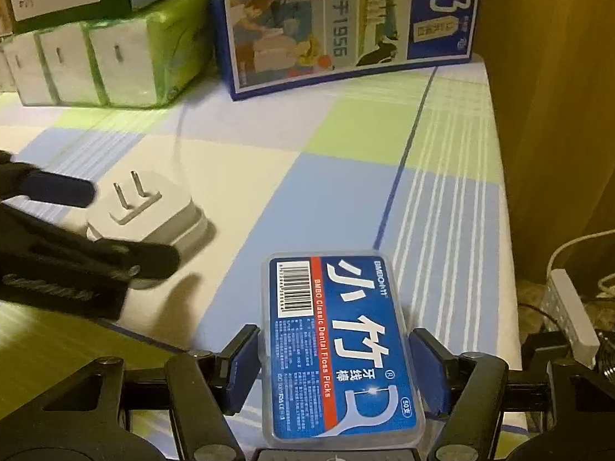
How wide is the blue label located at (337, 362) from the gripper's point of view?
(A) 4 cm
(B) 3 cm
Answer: (A) 4 cm
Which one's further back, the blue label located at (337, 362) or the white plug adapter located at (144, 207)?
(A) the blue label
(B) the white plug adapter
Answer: (B) the white plug adapter
